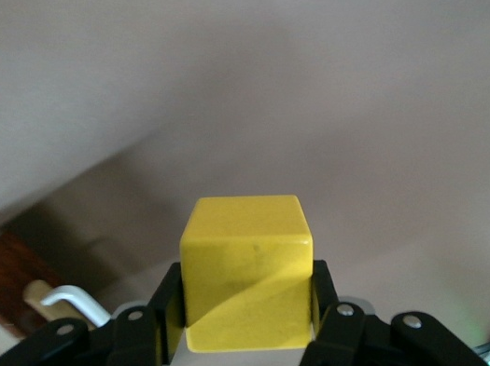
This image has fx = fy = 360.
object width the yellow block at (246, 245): 4.9 cm
